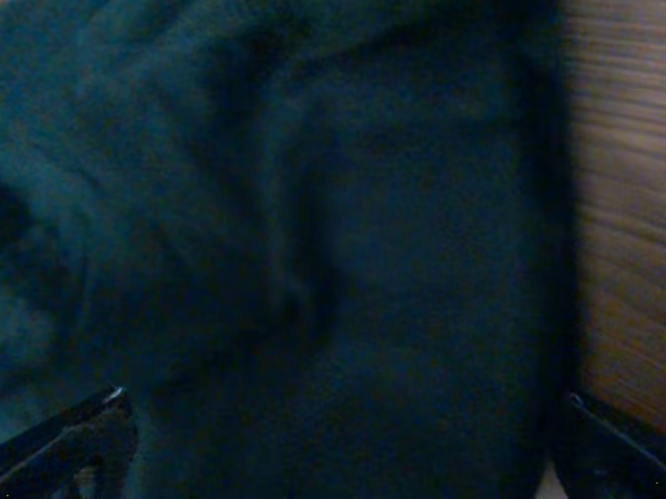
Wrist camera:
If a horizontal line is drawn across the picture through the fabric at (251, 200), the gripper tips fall below it.
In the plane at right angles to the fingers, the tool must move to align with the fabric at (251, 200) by 0.031 m to the left and 0.023 m up.
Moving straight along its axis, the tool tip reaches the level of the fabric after 0.073 m.
